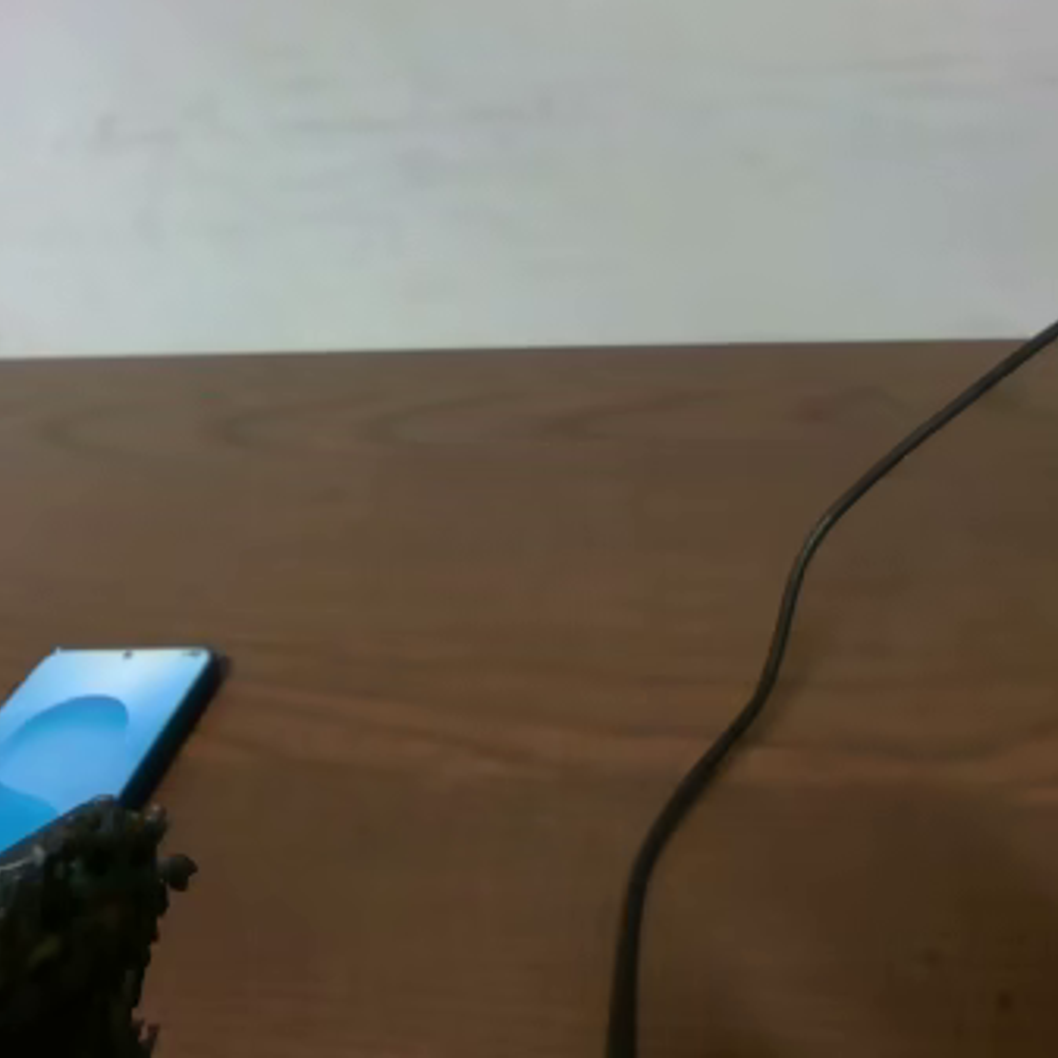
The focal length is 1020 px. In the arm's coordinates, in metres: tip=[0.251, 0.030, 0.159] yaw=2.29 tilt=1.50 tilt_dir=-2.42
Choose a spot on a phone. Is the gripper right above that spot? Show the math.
Phone: at (80, 739)
Spot straight below the gripper: below the image
Gap right in the image: about -0.193 m
Gap up in the image: about 0.196 m
Image right, in the arm's axes = (cos(yaw), sin(yaw)) = (cos(2.29), sin(2.29)) = (-0.659, 0.752)
Image up, in the arm's axes = (-sin(yaw), cos(yaw)) = (-0.752, -0.659)
Move = gap right * image right + gap up * image up = -0.193 * (-0.659, 0.752) + 0.196 * (-0.752, -0.659) = (-0.020, -0.274) m
Target = tip + move = (0.251, 0.030) + (-0.020, -0.274) = (0.231, -0.244) m
Length of the move = sqrt((-0.020)^2 + (-0.274)^2) = 0.275 m
Lined up (within 0.02 m)? 0.275 >= 0.02, so no
